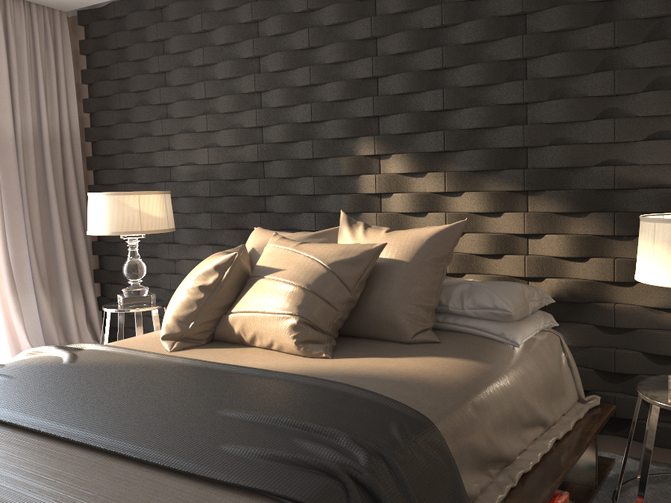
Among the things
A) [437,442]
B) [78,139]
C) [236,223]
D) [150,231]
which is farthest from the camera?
[78,139]

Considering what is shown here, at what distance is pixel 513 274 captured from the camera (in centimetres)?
300

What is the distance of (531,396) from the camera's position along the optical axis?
2357mm

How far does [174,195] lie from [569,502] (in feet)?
9.82

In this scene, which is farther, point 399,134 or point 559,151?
point 399,134

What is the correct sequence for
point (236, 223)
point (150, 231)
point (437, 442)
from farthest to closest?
point (236, 223) → point (150, 231) → point (437, 442)

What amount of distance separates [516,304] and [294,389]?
1.08 m

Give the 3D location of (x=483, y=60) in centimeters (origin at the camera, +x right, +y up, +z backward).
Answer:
(69, 90, -302)

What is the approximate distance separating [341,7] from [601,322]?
2038 mm

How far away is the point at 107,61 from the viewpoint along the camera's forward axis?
4554mm

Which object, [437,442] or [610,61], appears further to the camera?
[610,61]

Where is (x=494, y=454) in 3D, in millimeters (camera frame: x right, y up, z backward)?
(500, -638, -2042)

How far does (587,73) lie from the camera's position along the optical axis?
2.73 metres

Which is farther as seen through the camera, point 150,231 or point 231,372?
point 150,231

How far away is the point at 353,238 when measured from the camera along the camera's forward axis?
280cm

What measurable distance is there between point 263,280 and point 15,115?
2.72 meters

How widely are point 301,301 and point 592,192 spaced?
53.2 inches

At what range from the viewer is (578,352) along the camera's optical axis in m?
2.89

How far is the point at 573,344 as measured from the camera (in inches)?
112

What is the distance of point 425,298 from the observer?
8.50ft

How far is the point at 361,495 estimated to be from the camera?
1486 mm

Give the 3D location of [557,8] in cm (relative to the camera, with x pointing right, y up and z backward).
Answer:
(96, 105, -276)

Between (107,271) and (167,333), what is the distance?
235 centimetres
